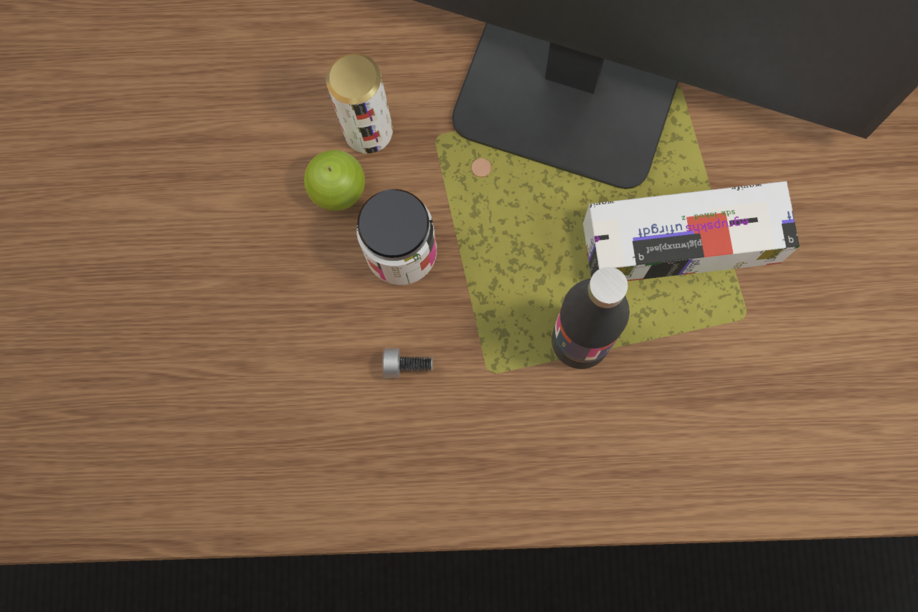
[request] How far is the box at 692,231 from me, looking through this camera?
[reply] 966 mm
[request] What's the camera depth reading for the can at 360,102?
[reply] 934 mm
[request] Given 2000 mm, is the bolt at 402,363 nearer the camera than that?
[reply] yes
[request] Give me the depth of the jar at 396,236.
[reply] 934 mm
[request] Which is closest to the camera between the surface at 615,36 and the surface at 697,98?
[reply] the surface at 615,36
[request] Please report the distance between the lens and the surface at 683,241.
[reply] 964 mm
